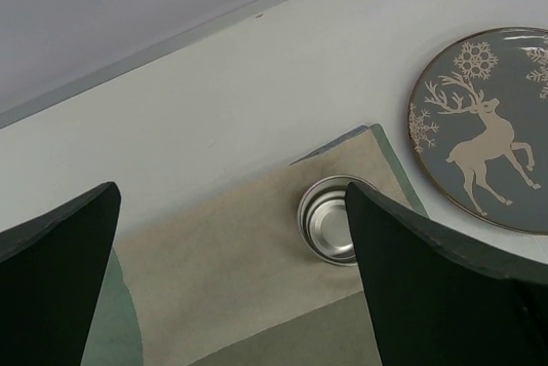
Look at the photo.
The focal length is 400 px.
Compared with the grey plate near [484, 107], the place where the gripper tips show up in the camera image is lower.
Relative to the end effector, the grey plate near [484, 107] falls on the right.
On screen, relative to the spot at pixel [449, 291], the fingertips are higher.
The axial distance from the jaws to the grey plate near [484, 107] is 214mm.
